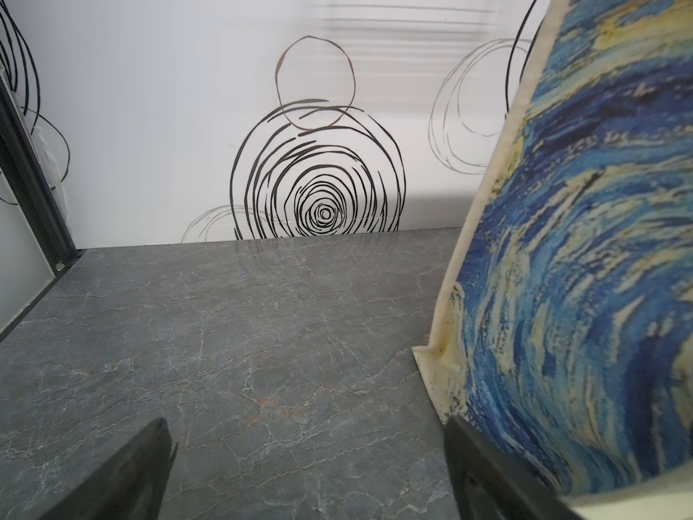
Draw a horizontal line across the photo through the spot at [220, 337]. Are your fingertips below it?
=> Yes.
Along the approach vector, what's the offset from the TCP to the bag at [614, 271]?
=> 4.0 cm.
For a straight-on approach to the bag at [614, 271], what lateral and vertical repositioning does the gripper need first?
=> Right by 12.3 cm; up by 3.3 cm.
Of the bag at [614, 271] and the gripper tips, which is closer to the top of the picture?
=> The bag at [614, 271].
